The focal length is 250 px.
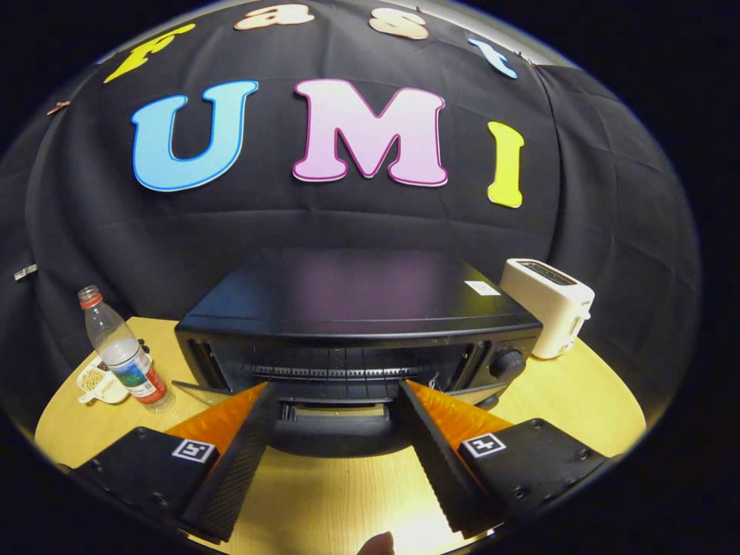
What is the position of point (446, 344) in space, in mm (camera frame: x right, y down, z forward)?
(58, 56, 176)

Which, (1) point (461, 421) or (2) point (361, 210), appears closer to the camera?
(1) point (461, 421)

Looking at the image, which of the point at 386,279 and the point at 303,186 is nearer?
the point at 386,279

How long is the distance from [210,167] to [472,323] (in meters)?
0.562

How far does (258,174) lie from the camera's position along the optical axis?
1.472 feet

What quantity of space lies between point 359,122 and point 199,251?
1.597ft

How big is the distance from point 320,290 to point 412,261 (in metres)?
0.150

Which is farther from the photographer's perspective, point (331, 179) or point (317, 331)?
point (331, 179)

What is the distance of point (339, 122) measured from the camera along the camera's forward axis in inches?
17.51

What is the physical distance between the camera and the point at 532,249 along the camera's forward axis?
2.394 feet

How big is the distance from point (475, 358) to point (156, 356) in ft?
1.717

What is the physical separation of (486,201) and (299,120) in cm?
51.6

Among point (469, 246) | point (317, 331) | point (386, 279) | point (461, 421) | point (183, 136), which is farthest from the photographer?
point (469, 246)

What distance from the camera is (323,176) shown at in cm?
48.5

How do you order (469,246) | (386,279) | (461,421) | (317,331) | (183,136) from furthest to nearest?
(469,246) > (183,136) > (386,279) > (317,331) > (461,421)

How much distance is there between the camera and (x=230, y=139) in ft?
1.301

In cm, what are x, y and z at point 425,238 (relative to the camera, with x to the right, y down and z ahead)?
(13.8, -10.9, 60.2)

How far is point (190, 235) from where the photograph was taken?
45.0 cm

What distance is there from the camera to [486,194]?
1.985 ft

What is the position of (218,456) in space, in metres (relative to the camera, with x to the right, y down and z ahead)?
(-0.052, 0.075, 0.056)

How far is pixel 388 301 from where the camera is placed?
0.217 metres

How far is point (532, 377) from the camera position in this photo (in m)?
0.348

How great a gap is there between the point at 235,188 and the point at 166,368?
0.432m
